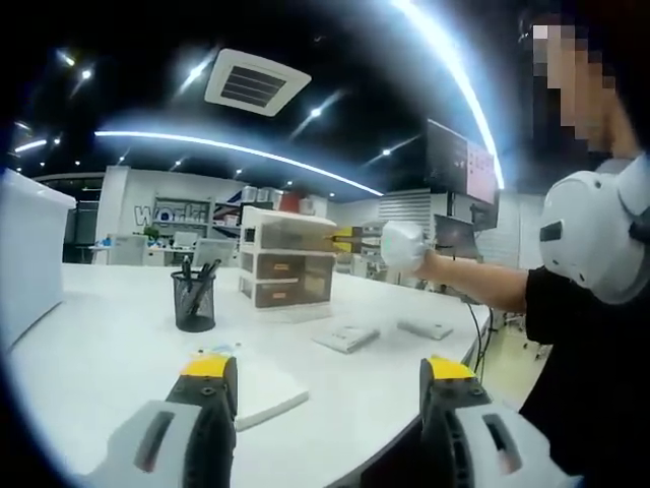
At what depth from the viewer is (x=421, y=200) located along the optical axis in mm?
4934

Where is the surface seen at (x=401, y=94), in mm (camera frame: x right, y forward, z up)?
(887, 1927, 2001)

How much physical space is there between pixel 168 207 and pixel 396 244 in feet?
17.856

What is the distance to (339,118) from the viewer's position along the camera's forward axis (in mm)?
2647

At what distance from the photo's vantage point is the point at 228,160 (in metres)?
4.086

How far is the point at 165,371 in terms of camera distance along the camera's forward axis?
0.178 m

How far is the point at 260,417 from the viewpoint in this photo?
0.148 meters

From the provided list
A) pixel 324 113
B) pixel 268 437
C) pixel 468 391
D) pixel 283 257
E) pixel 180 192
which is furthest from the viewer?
pixel 180 192

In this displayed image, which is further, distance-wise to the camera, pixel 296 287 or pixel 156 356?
pixel 296 287

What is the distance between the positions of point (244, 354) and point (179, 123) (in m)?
3.866

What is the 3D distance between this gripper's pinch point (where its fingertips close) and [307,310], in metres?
0.412

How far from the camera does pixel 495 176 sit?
0.976 metres

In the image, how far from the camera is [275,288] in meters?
0.496

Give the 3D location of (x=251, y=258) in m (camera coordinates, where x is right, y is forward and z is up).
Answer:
(-0.193, 0.511, -0.001)

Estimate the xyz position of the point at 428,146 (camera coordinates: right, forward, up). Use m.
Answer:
(0.466, 0.830, 0.524)

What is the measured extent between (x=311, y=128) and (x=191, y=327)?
3427 mm

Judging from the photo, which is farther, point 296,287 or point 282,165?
point 282,165

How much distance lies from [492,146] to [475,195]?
84.86 inches

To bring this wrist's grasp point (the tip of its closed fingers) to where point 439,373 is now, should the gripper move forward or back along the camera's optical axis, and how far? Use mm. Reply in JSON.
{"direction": "back", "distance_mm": 44}

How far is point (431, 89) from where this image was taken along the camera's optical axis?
1709 mm

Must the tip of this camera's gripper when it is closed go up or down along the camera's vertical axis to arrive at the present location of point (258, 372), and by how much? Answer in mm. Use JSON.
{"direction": "down", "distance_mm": 81}

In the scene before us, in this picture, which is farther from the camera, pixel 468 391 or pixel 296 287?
pixel 296 287

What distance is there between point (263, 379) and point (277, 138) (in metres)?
3.881

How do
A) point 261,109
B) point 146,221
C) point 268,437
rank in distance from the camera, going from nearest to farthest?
point 268,437 < point 261,109 < point 146,221

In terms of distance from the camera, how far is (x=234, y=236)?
4.850 m

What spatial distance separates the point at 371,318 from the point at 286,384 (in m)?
0.336

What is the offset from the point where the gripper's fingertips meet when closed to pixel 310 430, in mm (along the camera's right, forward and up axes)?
(-14, 23, -105)
